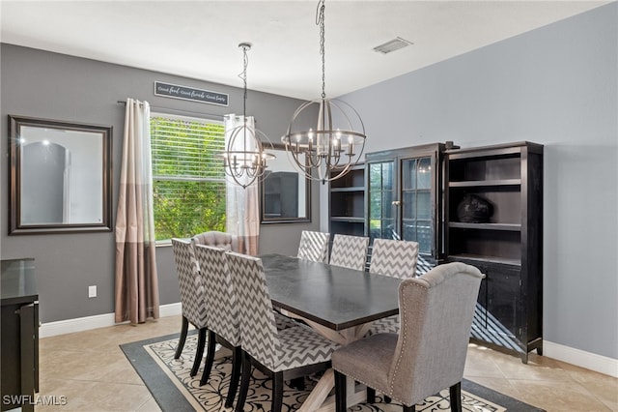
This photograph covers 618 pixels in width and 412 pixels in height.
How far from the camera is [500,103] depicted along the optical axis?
12.2ft

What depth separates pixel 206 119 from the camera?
488 centimetres

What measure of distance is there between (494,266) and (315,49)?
103 inches

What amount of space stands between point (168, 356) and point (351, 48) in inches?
128

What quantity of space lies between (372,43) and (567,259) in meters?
2.54

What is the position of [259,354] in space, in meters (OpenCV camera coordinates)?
(-0.28, 0.83, 2.19)

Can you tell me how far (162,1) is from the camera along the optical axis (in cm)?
294

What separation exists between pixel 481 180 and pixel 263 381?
9.00 feet

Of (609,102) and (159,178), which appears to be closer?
(609,102)

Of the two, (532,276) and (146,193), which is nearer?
(532,276)

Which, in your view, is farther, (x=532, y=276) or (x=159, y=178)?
(x=159, y=178)

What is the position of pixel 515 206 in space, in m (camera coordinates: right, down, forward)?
(1.89, 0.00, 3.61)

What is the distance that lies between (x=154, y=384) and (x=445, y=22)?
363 cm

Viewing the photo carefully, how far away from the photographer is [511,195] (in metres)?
3.64

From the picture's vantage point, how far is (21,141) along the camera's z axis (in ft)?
12.3

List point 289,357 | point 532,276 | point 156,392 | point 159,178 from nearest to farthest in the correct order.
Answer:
point 289,357, point 156,392, point 532,276, point 159,178

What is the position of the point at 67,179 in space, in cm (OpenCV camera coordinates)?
(-244, -27, 396)

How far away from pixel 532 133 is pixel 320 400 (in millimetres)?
2878

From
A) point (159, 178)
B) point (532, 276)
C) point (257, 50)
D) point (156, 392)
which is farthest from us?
point (159, 178)

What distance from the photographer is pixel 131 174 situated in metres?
4.23

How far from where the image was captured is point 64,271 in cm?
397

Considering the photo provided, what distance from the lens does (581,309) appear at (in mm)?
3162

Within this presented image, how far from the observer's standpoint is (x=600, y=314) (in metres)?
3.06
